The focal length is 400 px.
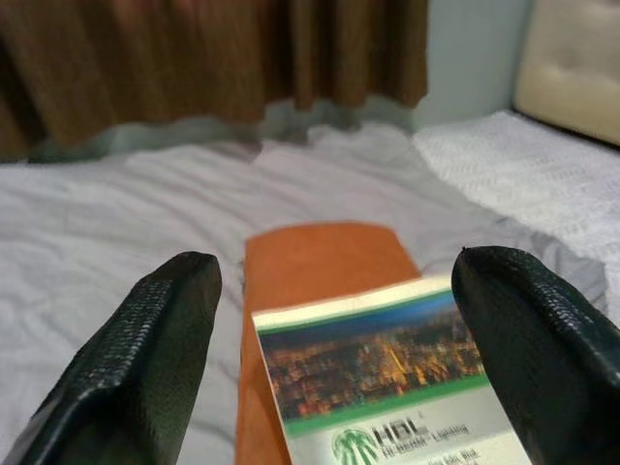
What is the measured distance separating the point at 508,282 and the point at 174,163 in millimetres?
916

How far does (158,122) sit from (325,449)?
34.48 inches

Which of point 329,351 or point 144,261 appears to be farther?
point 144,261

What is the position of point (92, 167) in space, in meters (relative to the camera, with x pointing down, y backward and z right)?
(-0.143, -0.880, -0.499)

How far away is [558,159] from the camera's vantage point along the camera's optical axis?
2.980 feet

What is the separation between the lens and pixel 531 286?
7.2cm

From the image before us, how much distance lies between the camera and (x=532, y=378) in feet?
0.23

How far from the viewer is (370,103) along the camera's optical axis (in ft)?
3.45

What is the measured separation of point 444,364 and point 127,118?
3.005 feet

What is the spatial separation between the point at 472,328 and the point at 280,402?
193mm

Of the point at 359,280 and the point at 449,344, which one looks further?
the point at 359,280

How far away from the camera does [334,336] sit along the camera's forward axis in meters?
0.30

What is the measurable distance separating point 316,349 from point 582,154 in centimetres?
93.4

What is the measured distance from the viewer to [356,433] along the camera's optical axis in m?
0.24

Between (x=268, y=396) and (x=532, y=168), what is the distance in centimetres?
84.0

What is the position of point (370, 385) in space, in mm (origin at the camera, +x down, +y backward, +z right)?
(106, -268, 40)

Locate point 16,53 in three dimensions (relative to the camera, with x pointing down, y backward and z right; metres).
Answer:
(-0.335, -0.738, -0.562)

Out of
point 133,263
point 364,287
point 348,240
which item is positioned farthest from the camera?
point 133,263

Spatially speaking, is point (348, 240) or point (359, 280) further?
point (348, 240)

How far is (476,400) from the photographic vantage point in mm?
266

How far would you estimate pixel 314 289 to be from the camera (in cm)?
39.9

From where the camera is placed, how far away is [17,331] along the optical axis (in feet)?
1.60

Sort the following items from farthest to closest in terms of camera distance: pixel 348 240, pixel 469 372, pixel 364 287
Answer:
pixel 348 240 > pixel 364 287 > pixel 469 372
